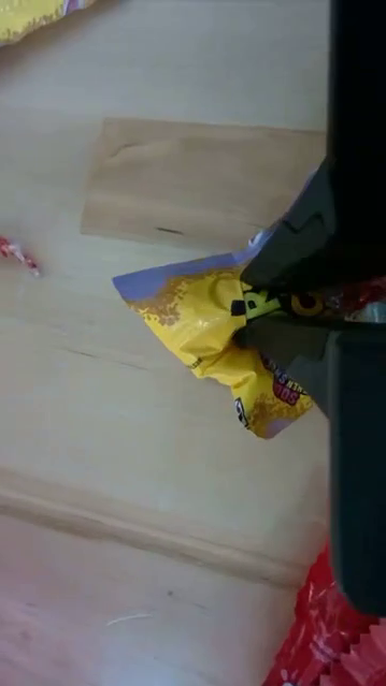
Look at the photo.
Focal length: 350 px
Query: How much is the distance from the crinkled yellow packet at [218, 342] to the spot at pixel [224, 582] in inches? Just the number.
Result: 2.6
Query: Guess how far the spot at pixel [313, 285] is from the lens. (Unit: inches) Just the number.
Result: 3.4
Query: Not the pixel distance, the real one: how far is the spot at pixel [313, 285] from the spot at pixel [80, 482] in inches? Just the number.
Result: 3.3
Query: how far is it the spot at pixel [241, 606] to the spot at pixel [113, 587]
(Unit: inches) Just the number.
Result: 1.4
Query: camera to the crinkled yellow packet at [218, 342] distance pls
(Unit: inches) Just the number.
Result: 3.4
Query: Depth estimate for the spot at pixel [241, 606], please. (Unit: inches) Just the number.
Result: 3.7
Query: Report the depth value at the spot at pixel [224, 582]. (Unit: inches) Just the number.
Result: 3.8
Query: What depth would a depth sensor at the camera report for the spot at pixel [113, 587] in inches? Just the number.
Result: 3.9
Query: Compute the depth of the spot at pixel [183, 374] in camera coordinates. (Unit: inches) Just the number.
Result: 3.9
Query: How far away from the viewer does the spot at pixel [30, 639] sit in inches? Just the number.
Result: 4.0
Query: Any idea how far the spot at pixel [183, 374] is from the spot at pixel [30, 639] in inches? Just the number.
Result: 3.5
